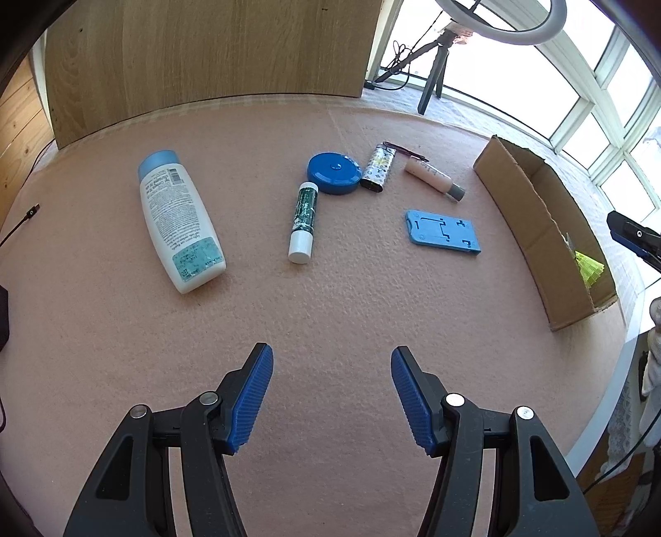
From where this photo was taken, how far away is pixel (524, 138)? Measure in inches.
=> 21.1 in
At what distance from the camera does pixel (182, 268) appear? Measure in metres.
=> 0.140 m
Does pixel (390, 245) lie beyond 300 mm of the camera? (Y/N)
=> N
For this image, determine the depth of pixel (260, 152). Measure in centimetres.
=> 22.8 cm
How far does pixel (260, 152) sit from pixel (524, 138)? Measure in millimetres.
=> 815 mm
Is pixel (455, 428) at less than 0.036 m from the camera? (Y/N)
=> N
